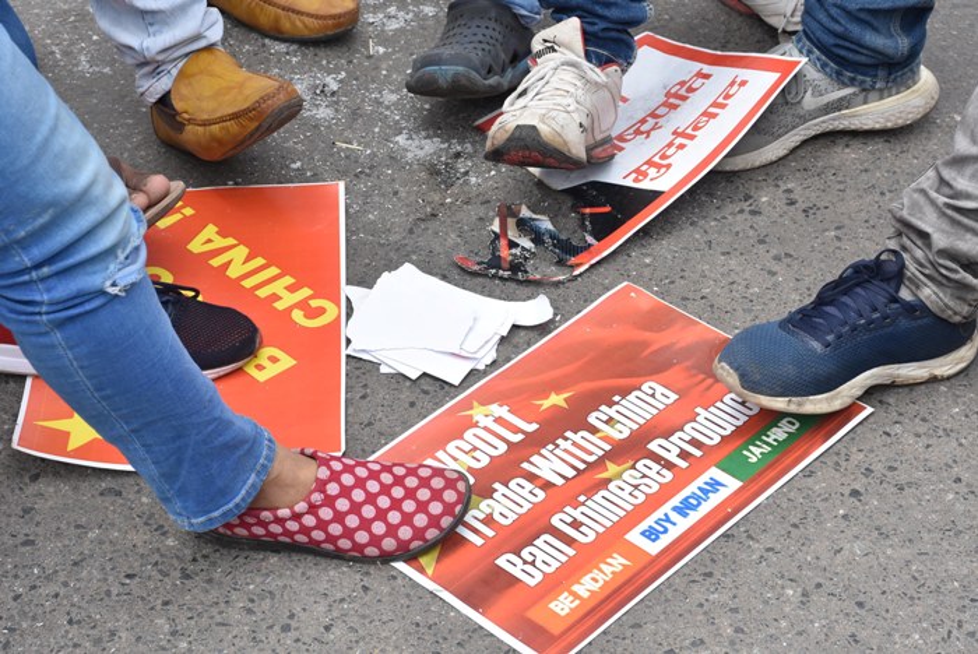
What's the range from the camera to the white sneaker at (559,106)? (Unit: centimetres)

~190.3 centimetres

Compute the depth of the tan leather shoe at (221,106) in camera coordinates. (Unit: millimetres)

~1924 millimetres

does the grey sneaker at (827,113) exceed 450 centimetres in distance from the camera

no

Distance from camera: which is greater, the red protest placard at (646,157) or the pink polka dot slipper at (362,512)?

the red protest placard

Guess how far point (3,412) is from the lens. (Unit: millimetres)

~1740 millimetres

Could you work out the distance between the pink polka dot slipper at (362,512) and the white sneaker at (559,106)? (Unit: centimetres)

~55.6 centimetres

